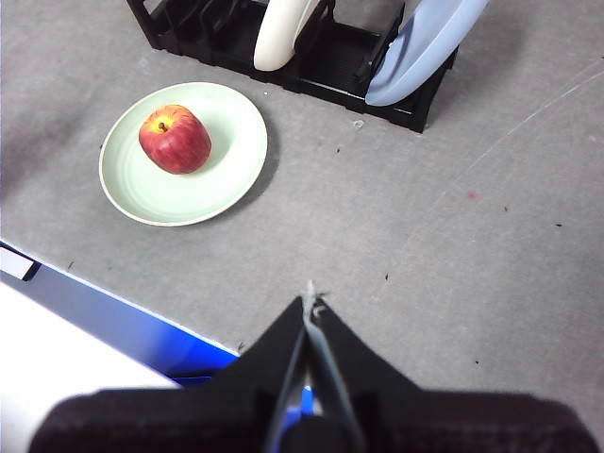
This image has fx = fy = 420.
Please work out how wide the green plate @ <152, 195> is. 196 mm
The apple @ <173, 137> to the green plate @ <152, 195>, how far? 83 mm
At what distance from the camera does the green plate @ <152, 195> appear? 494 mm
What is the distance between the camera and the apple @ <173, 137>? 449 mm
